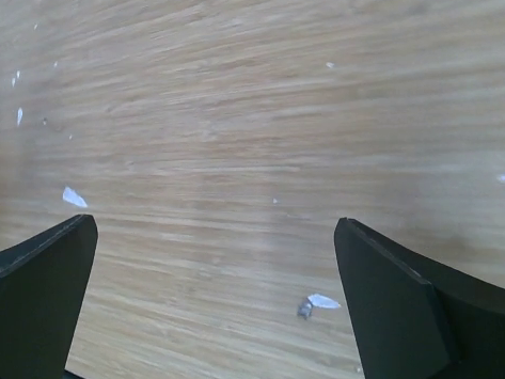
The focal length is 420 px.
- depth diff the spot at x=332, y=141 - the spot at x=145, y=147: -7.4 centimeters.
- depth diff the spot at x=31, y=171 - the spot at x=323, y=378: 15.6 centimeters.
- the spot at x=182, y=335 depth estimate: 27.7 centimeters.
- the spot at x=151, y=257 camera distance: 29.5 centimeters.
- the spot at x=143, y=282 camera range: 29.8 centimeters.
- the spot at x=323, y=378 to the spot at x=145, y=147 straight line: 19.3 centimeters.
